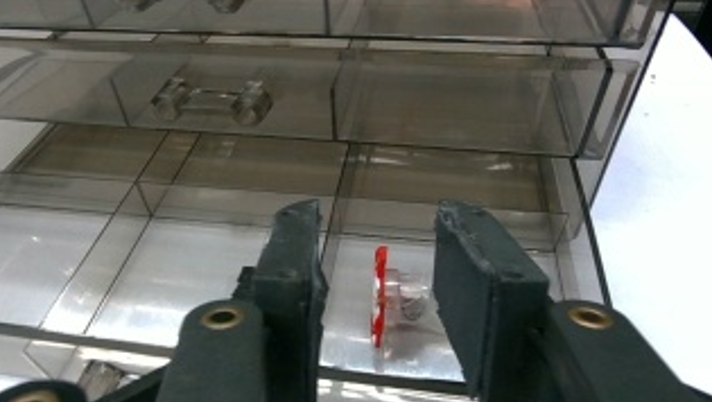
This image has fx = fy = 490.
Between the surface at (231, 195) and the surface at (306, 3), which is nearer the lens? the surface at (306, 3)
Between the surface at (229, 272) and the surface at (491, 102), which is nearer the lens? the surface at (491, 102)
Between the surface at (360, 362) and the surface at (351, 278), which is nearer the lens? the surface at (360, 362)
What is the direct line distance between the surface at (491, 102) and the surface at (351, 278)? about 69 mm
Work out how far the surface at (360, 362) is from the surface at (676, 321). about 95 mm
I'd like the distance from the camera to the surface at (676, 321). about 148 mm
